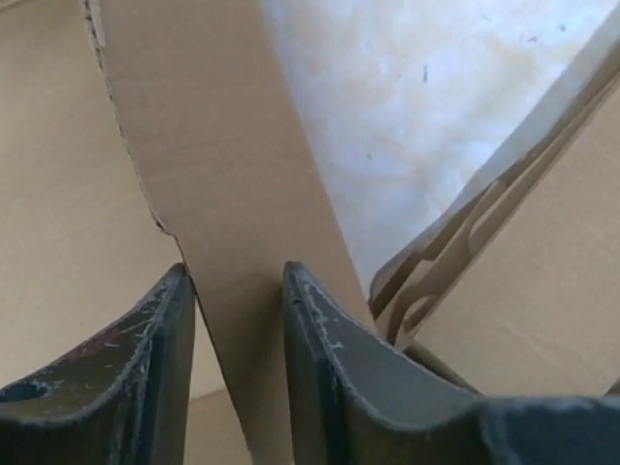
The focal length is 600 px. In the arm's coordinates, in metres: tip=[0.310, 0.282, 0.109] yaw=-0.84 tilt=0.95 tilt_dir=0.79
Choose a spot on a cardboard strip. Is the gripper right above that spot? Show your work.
Cardboard strip: at (208, 115)
Where the gripper would land: (239, 274)
Error right in the picture ≈ -0.009 m
Error up in the picture ≈ 0.040 m
Picture right, in the arm's axes = (cos(yaw), sin(yaw)) = (cos(-0.84), sin(-0.84)) = (0.667, -0.745)
Picture up, in the arm's axes = (-sin(yaw), cos(yaw)) = (0.745, 0.667)
Move = error right · picture right + error up · picture up = -0.009 · (0.667, -0.745) + 0.040 · (0.745, 0.667) = (0.024, 0.033) m
New position = tip + move = (0.310, 0.282) + (0.024, 0.033) = (0.334, 0.315) m
Length of the move = √(0.024² + 0.033²) = 0.041 m
Lined up (within 0.02 m)? 0.041 ≥ 0.02, so no
